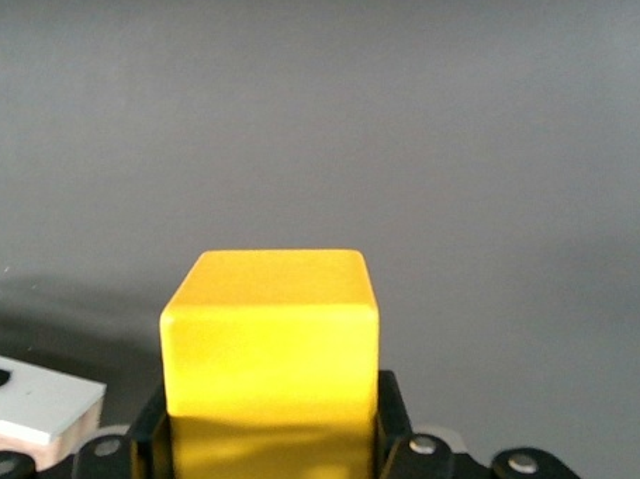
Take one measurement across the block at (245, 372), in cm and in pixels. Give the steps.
True size ≈ 5.0 cm
Edges: (163, 372), (377, 372)
Apparent size = 377 - 163 = 214 px
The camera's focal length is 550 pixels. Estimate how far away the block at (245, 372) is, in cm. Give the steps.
Distance from the camera = focal length · true size / apparent size = 550 · 5.0 / 214 = 12.9 cm
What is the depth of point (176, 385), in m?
0.13
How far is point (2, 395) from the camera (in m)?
0.40
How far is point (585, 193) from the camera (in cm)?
48.1
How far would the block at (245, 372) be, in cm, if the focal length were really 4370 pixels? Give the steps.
Distance from the camera = focal length · true size / apparent size = 4370 · 5.0 / 214 = 102.1 cm
